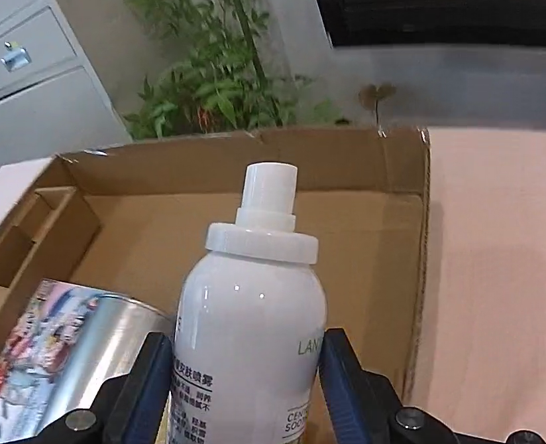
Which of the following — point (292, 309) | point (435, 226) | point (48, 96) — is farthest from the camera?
point (48, 96)

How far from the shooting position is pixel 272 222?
0.11 m

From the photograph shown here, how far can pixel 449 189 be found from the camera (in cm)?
39.1

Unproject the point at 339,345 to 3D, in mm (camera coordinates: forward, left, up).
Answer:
(104, -18, -32)

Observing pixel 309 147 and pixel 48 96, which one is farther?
pixel 48 96

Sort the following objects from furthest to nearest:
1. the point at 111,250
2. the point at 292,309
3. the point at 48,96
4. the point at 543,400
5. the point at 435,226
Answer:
the point at 48,96
the point at 111,250
the point at 435,226
the point at 543,400
the point at 292,309

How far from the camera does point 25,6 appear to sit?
0.68 metres

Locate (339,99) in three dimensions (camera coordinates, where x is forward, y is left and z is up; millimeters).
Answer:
(1022, -175, 316)

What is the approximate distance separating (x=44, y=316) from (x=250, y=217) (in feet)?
1.27

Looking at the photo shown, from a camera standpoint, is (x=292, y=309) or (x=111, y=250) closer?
(x=292, y=309)

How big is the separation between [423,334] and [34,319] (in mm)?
396

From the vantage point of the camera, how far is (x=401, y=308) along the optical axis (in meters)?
0.32

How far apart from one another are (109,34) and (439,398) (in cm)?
94.0

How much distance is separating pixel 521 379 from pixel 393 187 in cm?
22.6

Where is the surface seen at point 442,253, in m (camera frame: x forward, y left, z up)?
(0.345, -0.152, -0.028)

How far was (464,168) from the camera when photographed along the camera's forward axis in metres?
0.40

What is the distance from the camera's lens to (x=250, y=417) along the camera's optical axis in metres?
0.09

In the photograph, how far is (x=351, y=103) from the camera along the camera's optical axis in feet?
3.34

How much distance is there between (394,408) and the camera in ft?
0.26

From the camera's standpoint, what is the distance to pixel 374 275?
355 mm

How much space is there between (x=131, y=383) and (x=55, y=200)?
0.50 metres

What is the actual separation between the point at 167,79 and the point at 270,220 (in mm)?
991

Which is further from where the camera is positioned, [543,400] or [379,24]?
[379,24]
